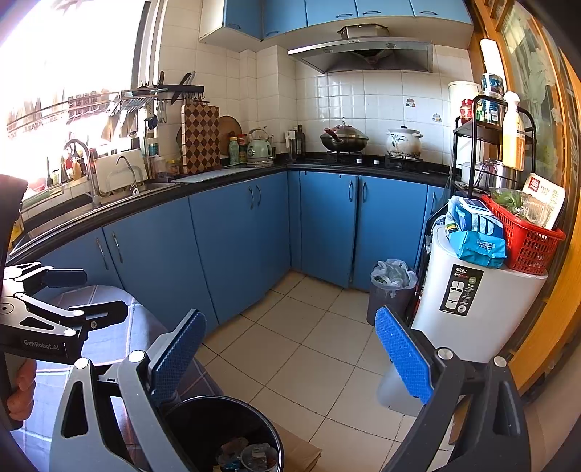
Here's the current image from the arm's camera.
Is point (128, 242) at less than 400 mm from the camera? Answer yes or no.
No.
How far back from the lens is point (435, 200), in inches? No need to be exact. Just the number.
37
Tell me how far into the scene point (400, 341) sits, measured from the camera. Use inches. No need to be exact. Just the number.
3
